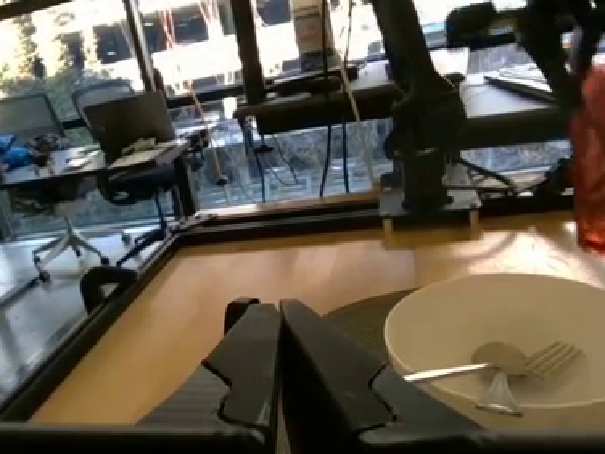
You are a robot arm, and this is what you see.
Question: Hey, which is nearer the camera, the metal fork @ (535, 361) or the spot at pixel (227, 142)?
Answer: the metal fork @ (535, 361)

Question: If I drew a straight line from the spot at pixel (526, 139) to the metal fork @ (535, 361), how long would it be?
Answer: about 647 mm

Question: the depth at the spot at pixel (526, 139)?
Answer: about 953 mm

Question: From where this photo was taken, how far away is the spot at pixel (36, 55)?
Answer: about 3324 mm

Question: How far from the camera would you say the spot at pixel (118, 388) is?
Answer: about 472 mm

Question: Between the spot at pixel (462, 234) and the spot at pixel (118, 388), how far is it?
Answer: about 452 mm

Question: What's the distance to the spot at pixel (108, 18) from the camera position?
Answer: about 3193 mm

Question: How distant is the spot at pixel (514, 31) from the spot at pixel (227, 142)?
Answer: about 2652 mm

